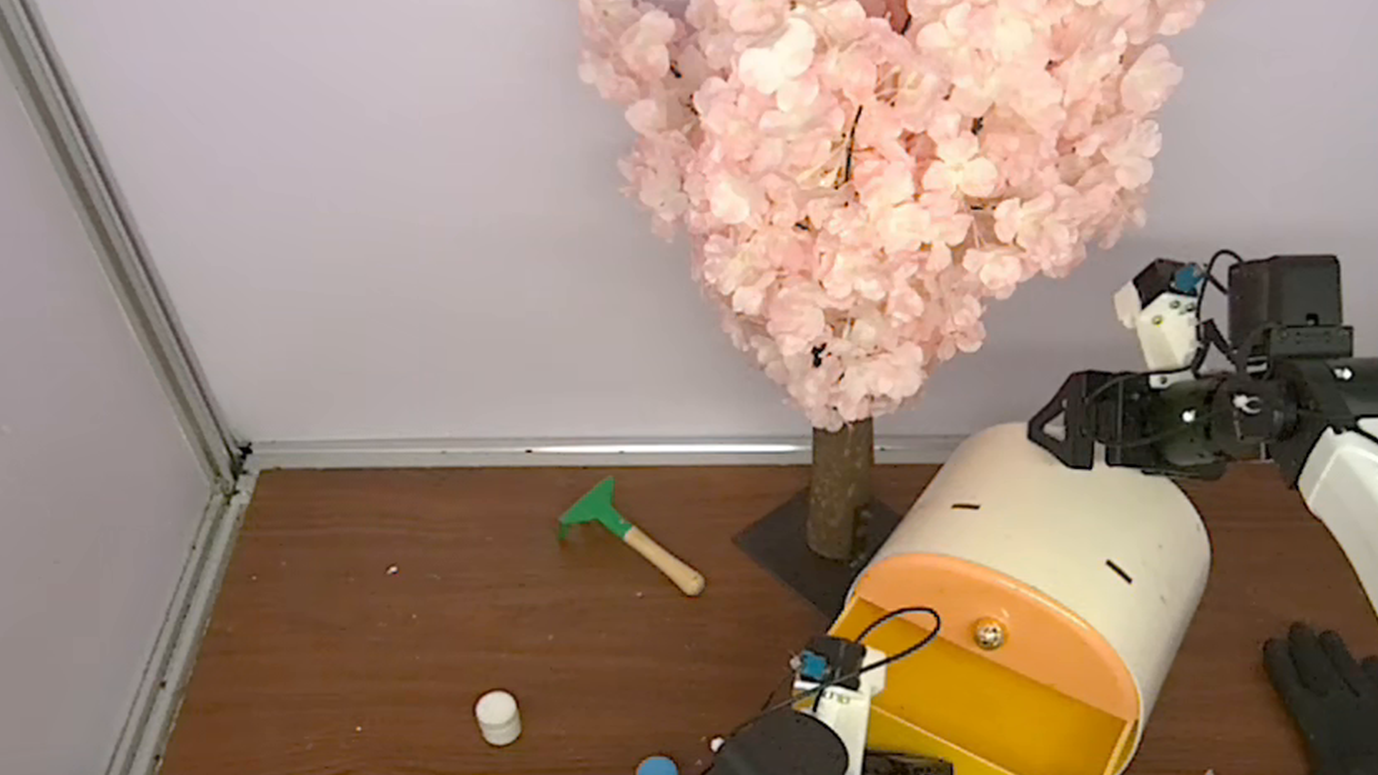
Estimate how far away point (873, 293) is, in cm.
74.9
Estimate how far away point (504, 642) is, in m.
1.10
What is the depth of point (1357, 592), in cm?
62.8
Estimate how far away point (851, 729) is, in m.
0.75
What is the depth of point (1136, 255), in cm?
83.4
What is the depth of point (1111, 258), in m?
0.82
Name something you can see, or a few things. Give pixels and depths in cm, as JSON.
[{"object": "green toy hammer", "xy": [602, 501], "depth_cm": 115.0}, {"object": "pink cherry blossom tree", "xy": [850, 163], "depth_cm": 68.4}]
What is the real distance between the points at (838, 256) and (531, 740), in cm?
49.6
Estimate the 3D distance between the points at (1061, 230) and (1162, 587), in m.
0.27
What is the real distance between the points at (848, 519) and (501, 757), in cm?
36.9
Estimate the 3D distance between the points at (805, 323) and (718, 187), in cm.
11.6
